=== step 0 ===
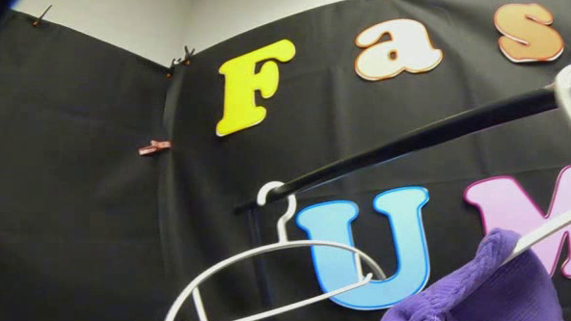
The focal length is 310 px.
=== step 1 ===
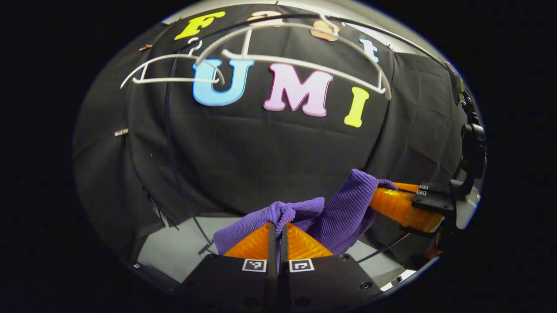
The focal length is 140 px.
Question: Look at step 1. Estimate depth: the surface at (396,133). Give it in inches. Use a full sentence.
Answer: From the look of it, the surface at (396,133) is 29.6 inches from the camera.

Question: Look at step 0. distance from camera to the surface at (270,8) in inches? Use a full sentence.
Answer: The distance between the camera and the surface at (270,8) comes out to 43.9 inches.

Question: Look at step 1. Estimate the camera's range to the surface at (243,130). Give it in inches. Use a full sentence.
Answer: From the lens, the surface at (243,130) is about 26.0 inches away.

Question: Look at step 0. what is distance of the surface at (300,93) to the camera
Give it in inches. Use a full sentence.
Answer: The surface at (300,93) appears at a camera distance of 33.8 inches.

